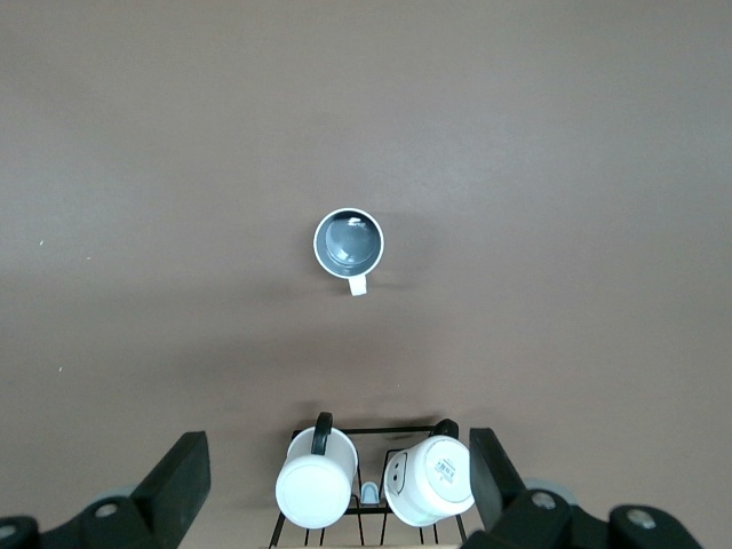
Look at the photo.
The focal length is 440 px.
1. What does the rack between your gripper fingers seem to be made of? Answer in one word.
Metal
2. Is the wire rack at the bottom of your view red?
No, it's black.
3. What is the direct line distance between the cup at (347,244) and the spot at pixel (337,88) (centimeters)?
20.6 cm
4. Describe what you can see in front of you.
A mug with a grey-blue inside and a white handle stands on a plain brownish-grey surface, and nearer the gripper two white mugs with black handles lie on a black wire rack.
